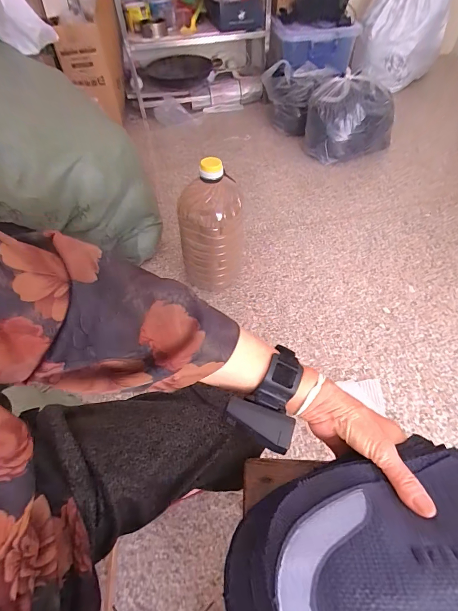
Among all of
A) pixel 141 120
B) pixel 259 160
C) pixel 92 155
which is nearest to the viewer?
pixel 92 155

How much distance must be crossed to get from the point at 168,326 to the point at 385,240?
107.5 centimetres

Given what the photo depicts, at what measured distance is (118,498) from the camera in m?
0.39

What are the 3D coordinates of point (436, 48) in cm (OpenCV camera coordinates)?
(103.4, -128.3, 160.4)

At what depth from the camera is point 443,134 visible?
1.57 meters

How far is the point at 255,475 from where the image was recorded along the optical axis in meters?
0.38

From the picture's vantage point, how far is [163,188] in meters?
1.32

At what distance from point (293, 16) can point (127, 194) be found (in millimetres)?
1233

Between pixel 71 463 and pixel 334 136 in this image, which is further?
pixel 334 136

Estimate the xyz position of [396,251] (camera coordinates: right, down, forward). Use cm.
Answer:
(58.1, -18.8, 111.5)

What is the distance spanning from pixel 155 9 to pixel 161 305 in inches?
48.47

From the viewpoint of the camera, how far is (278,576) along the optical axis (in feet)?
0.83

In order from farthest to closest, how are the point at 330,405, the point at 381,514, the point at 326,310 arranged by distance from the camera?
the point at 326,310
the point at 330,405
the point at 381,514

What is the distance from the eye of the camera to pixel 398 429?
0.34m

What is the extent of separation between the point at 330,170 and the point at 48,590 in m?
1.43

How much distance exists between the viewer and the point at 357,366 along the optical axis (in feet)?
2.92

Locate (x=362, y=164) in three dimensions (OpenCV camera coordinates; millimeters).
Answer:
(563, -592, 1352)

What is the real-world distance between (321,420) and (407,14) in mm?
2025

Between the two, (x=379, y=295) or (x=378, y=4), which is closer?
(x=379, y=295)

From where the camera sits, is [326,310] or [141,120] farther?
[141,120]

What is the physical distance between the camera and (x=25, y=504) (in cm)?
24.1

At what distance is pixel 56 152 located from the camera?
2.367ft

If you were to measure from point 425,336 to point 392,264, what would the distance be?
27.5 cm
